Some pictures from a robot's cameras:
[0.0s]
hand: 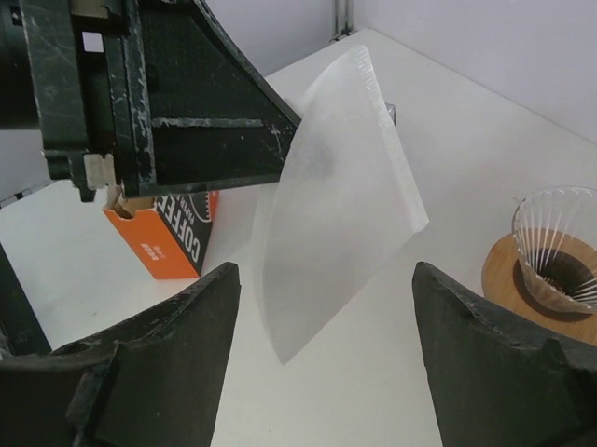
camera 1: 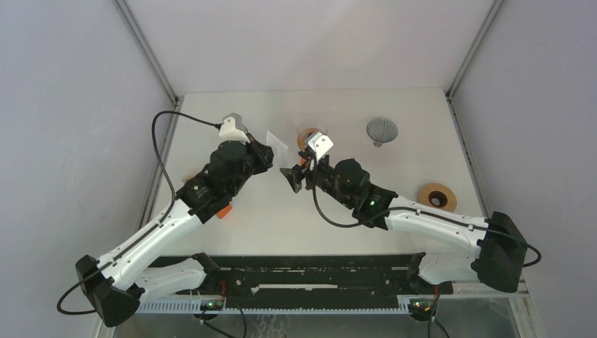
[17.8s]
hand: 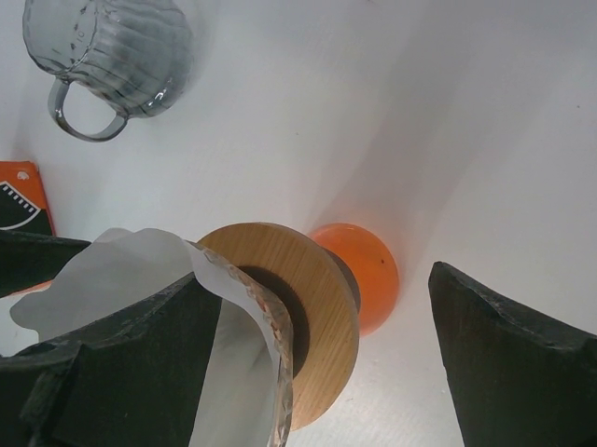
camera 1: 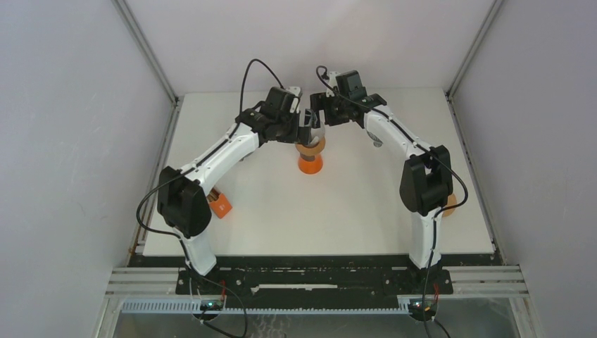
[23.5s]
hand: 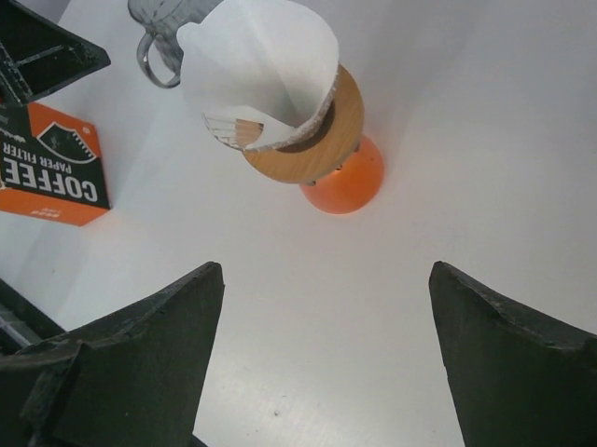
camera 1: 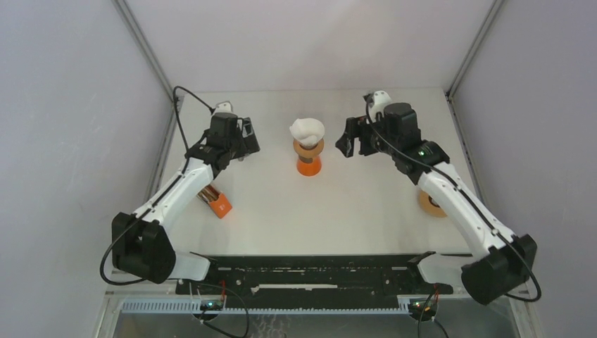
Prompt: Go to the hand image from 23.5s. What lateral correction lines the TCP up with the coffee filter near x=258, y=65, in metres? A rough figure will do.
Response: left 0.04

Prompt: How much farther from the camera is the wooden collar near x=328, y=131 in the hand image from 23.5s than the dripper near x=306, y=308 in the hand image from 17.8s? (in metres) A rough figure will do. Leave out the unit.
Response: 0.11

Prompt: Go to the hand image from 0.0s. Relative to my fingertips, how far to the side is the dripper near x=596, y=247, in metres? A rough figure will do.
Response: right 0.18

